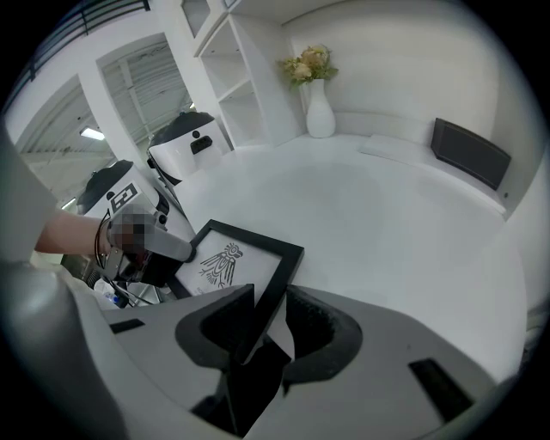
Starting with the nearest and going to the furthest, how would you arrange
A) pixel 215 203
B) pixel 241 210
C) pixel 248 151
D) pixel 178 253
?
pixel 178 253 < pixel 241 210 < pixel 215 203 < pixel 248 151

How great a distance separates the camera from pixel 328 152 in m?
0.311

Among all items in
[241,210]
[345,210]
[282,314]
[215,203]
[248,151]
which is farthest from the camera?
[248,151]

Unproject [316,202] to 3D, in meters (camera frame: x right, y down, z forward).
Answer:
(0.068, -0.029, 0.192)

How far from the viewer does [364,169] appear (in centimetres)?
22.2

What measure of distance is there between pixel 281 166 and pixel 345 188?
174mm

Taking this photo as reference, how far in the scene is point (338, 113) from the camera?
37.5 cm

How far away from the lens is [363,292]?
0.097m

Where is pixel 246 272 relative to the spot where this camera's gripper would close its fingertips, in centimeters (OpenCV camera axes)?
(-2.2, 0.3, 2.7)

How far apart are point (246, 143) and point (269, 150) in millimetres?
229

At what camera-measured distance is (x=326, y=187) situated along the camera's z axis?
211mm

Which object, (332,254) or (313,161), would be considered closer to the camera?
(332,254)

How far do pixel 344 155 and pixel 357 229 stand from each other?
9.31 inches

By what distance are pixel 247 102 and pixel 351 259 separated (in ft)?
2.579

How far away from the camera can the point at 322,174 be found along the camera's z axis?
0.795 ft

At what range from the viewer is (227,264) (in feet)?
0.470

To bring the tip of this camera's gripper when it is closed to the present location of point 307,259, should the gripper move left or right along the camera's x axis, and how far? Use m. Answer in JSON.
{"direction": "right", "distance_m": 0.045}

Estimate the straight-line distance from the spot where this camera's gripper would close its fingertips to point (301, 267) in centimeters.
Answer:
4.4

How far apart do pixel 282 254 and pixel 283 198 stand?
0.114m

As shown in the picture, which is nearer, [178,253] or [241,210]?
[178,253]

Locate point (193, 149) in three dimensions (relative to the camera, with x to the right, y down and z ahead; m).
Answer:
(-0.528, -0.478, 0.728)

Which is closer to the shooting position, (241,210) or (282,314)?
(282,314)

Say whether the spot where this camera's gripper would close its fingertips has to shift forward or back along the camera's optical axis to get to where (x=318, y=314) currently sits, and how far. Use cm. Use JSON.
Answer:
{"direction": "back", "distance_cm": 4.4}

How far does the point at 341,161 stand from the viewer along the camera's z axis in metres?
0.260

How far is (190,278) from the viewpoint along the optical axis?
0.144 m

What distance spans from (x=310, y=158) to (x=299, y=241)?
0.249 meters

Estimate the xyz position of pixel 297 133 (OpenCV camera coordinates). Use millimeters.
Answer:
(107, -374, 488)
